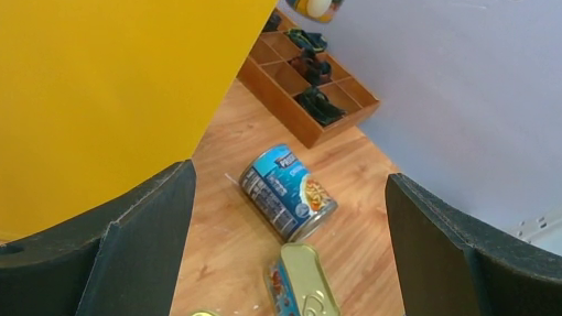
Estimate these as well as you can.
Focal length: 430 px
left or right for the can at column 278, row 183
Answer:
left
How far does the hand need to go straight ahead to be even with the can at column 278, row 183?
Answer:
21.3 centimeters
